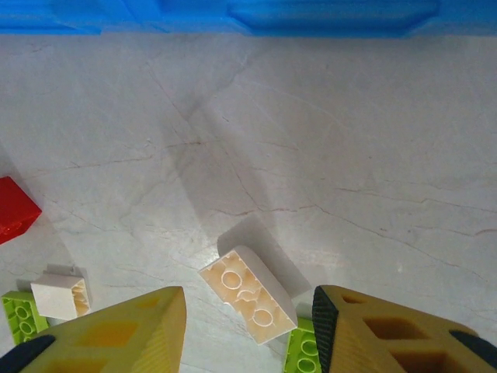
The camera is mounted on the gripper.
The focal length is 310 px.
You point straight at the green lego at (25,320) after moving 19.4 cm to the left and 14.8 cm down.
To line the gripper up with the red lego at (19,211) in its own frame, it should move 17.2 cm to the left and 4.5 cm down.
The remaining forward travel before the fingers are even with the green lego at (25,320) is 11.7 cm.
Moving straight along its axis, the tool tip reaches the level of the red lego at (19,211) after 12.8 cm.
